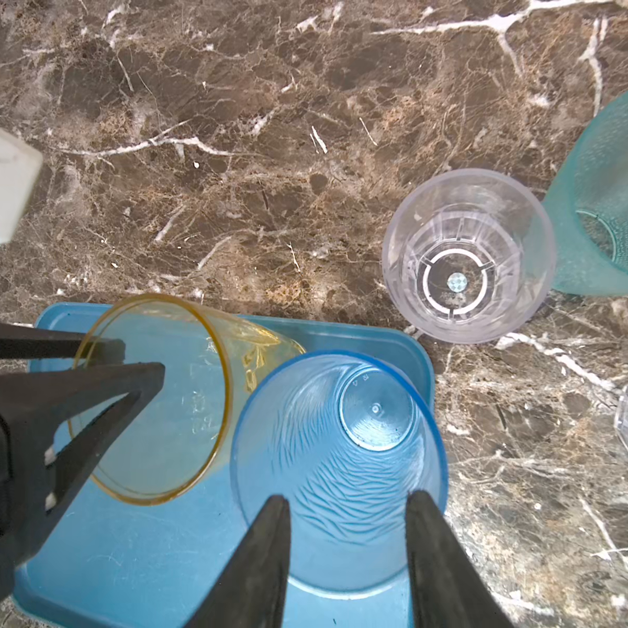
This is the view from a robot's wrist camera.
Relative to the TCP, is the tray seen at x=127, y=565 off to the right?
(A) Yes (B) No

B

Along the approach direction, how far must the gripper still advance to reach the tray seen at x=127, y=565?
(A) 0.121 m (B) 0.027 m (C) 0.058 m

A

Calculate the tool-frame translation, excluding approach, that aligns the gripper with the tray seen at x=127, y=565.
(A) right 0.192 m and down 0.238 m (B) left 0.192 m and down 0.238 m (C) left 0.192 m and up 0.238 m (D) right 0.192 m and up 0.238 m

B

